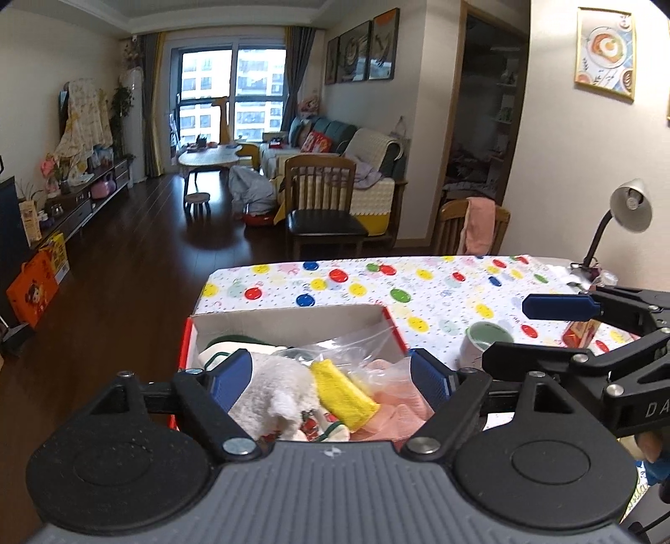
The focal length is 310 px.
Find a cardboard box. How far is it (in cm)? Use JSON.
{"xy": [289, 320], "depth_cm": 42.6}
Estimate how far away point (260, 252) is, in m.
2.308
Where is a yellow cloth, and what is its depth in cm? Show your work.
Pixel: (346, 393)
Opposite edges: (325, 409), (351, 380)
Size in pixels = √((351 − 325)² + (409 − 380)²) = 39 px
Actual size ≈ 4.2 cm
Distance = focal length × actual size / size in pixels = 310 × 4.2 / 39 = 33.4 cm
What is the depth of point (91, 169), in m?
2.603
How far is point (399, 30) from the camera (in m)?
1.912
